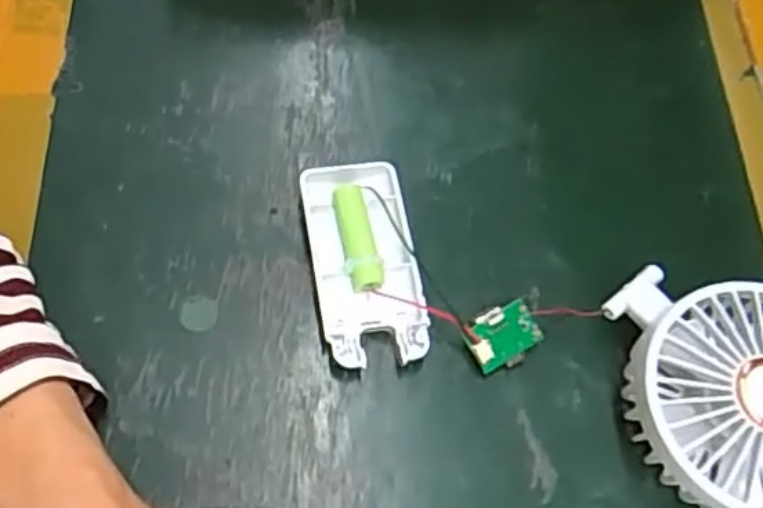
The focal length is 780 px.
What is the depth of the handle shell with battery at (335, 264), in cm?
34.6
